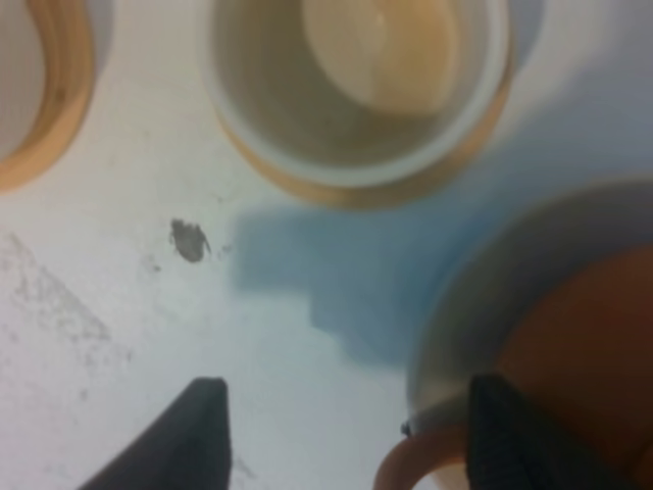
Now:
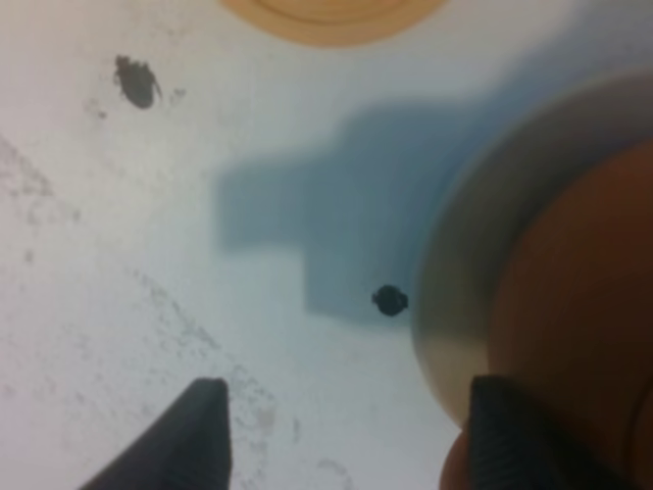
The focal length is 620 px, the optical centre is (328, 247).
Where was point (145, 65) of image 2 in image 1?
[197, 227]
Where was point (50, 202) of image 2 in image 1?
[106, 345]
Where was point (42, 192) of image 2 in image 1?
[100, 336]
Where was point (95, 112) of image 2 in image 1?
[151, 266]
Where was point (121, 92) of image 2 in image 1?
[175, 249]
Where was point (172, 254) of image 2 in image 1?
hidden
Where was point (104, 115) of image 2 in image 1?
[158, 269]
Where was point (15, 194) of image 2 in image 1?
[75, 338]
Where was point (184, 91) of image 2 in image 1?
[230, 247]
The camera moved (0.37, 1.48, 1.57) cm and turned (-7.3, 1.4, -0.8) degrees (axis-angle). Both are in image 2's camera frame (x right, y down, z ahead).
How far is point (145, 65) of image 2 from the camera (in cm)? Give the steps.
In image 1: (197, 227)
Lens distortion: small
Corrected for the turn = (197, 227) rotated by (7.3, -1.4, 0.8) degrees = (180, 145)
Parallax in y = 145 - 65 = 80 px
Pixels from centre = 145 - 247 = -102 px
Depth = (focal length · move down - pixels from centre · move ahead) / parallax = (620 · 1.48 - (-102) · 1.57) / 80 = (917.6 - (-160.14)) / 80 = 1077.74 / 80 = 13.5 cm
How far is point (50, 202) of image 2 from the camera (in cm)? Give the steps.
In image 1: (106, 345)
Lens distortion: small
Corrected for the turn = (106, 345) rotated by (7.3, -1.4, 0.8) degrees = (91, 263)
Parallax in y = 263 - 202 = 61 px
Pixels from centre = 263 - 247 = 16 px
Depth = (focal length · move down - pixels from centre · move ahead) / parallax = (620 · 1.48 - 16 · 1.57) / 61 = (917.6 - 25.12) / 61 = 892.48 / 61 = 14.6 cm
